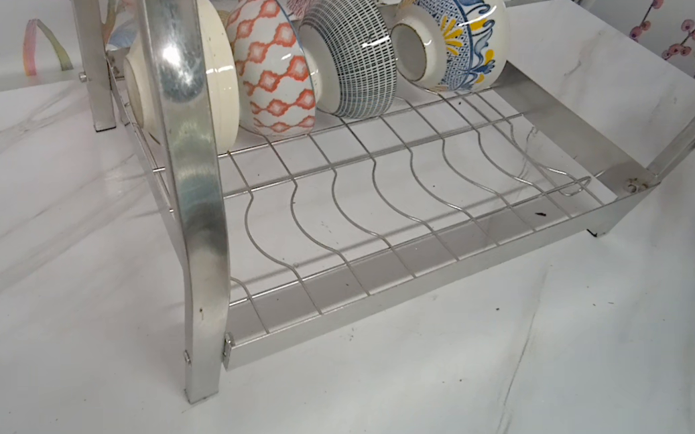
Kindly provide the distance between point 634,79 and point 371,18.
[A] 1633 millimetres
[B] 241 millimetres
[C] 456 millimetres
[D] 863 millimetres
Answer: C
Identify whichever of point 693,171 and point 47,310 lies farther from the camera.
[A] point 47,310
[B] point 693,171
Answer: B
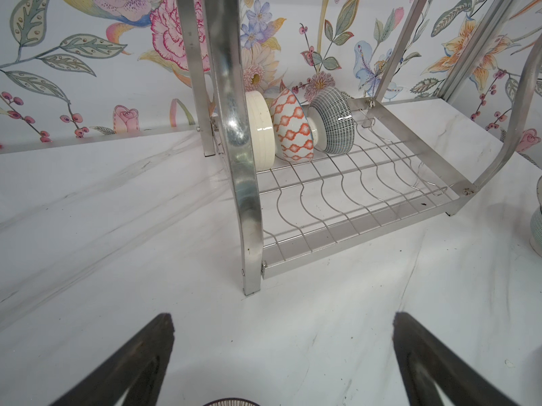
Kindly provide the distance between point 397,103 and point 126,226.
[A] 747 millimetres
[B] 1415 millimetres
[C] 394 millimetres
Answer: A
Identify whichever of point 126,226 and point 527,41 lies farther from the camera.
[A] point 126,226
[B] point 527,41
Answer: B
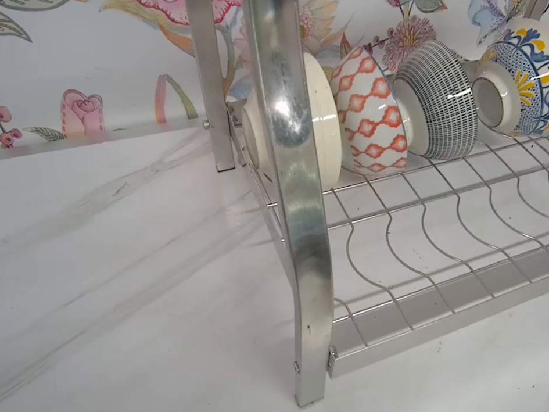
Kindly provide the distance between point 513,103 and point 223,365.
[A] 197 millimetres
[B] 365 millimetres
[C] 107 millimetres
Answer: B
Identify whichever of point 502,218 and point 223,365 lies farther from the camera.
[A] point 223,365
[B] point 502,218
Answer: B
